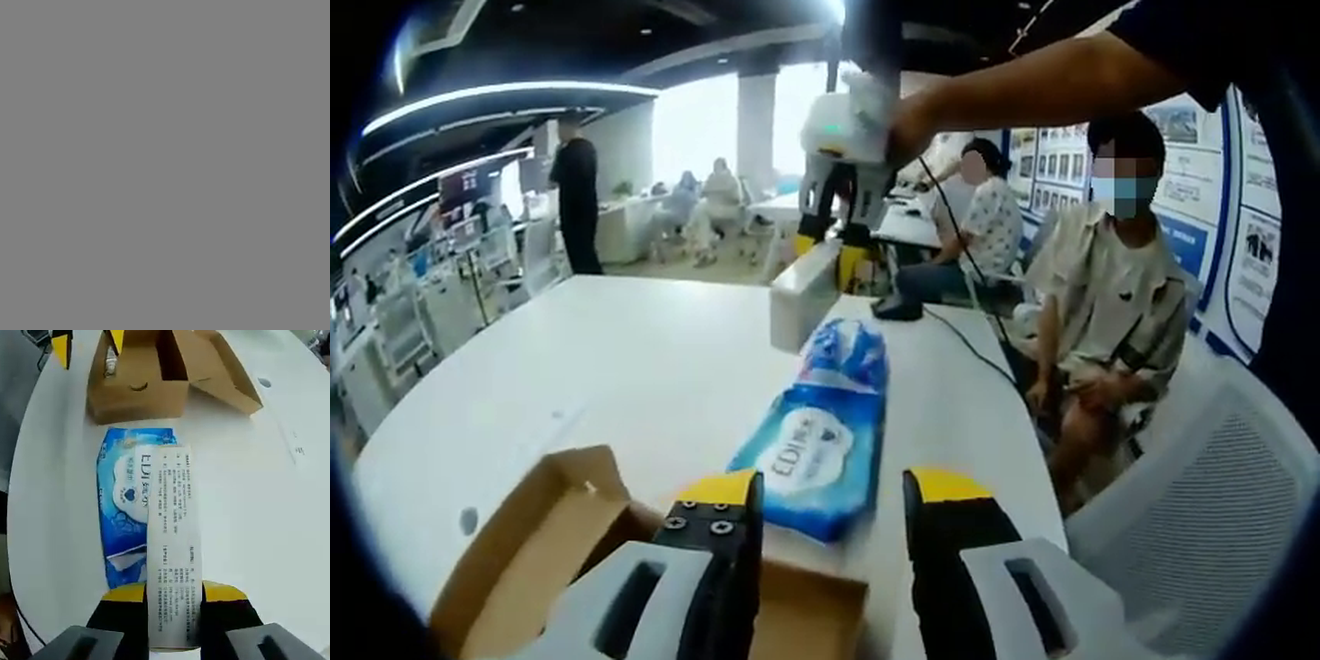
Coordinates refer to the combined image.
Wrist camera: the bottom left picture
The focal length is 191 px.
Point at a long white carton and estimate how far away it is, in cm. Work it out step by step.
Location: (170, 529)
Endpoints: (147, 549), (200, 545)
Span in pixels = √((200 - 147)² + (549 - 545)²) = 53 px
True span ≈ 2.7 cm
Distance = focal length × true span / span in pixels = 191 × 2.7 / 53 = 9.7 cm
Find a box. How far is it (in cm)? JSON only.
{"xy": [145, 362], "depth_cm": 36.4}
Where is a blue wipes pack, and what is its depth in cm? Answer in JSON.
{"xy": [129, 511], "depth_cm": 24.0}
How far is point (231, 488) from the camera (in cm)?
30.1
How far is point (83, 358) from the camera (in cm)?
36.5
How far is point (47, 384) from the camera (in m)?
0.332
